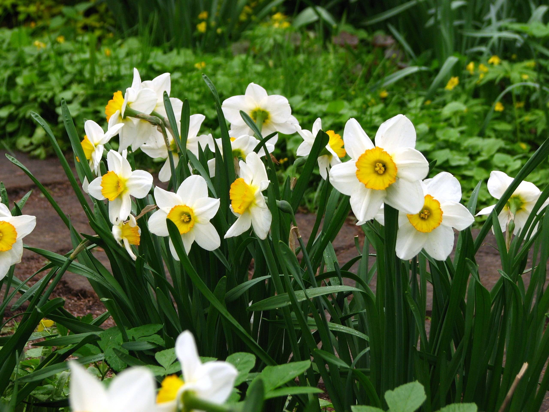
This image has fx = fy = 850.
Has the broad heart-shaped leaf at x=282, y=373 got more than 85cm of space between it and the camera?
No
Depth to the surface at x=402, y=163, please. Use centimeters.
67.7cm
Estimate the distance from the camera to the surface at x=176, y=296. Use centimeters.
79.3cm
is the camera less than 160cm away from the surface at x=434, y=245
Yes
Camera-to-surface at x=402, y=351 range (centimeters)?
75.4cm
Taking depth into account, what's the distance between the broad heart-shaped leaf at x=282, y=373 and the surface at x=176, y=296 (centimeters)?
19.1cm
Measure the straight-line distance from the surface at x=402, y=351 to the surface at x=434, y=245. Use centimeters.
10.5cm
